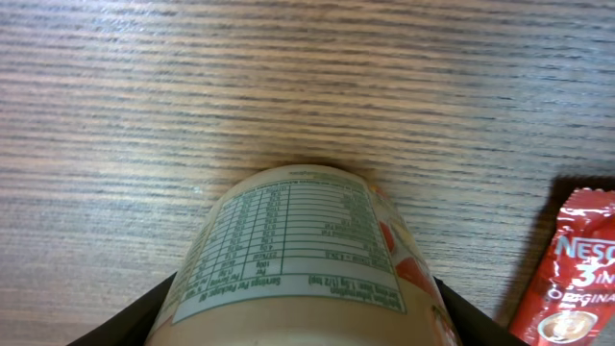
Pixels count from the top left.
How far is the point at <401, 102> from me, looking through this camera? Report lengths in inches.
3.3 inches

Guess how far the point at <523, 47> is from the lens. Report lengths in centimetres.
7.8 centimetres

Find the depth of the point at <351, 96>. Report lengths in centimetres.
8.5 centimetres

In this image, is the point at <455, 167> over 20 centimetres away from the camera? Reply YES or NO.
NO

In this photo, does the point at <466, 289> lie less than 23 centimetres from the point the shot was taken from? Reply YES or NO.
YES

